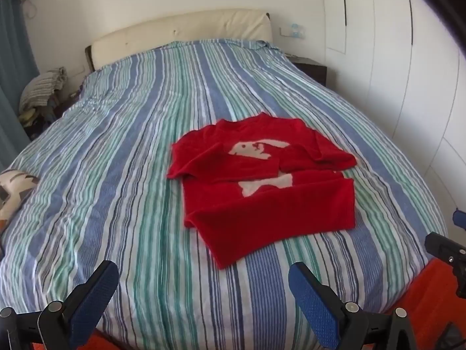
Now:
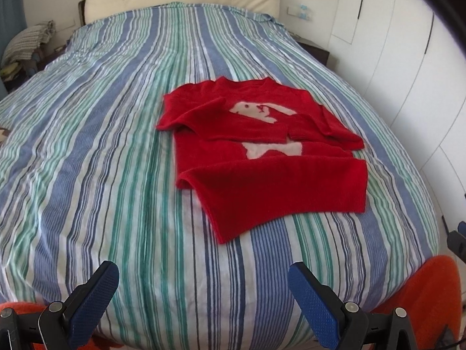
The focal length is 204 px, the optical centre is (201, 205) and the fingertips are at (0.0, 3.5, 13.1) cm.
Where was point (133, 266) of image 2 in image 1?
[153, 289]
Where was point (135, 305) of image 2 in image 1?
[155, 320]
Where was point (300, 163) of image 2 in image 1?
[289, 193]
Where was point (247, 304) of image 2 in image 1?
[244, 316]
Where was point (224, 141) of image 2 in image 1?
[223, 183]
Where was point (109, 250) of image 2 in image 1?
[134, 278]
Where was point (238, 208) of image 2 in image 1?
[233, 240]
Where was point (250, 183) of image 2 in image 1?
[243, 218]
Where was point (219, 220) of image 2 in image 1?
[218, 251]
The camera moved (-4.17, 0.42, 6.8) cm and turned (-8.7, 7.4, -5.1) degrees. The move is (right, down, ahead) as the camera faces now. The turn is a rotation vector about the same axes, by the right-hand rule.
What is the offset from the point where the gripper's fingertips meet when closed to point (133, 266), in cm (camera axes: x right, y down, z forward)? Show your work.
In image 1: (153, 289)
Lens distortion: too large to triangulate
Depth ≈ 23.9 cm
Right of the camera ≈ -8.6 cm
Down from the camera ≈ 7.6 cm
Offset = (right, down, depth) - fingertips = (-8.6, 7.6, 23.9) - (0.0, 3.5, 13.1) = (-8.6, 4.1, 10.8) cm
Between the fingers? no
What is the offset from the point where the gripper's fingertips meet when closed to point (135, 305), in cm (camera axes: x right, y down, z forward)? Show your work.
In image 1: (155, 320)
Lens distortion: too large to triangulate
Depth ≈ 22.6 cm
Right of the camera ≈ -8.3 cm
Down from the camera ≈ 12.5 cm
Offset = (right, down, depth) - fingertips = (-8.3, 12.5, 22.6) - (0.0, 3.5, 13.1) = (-8.3, 9.0, 9.5) cm
Between the fingers? no
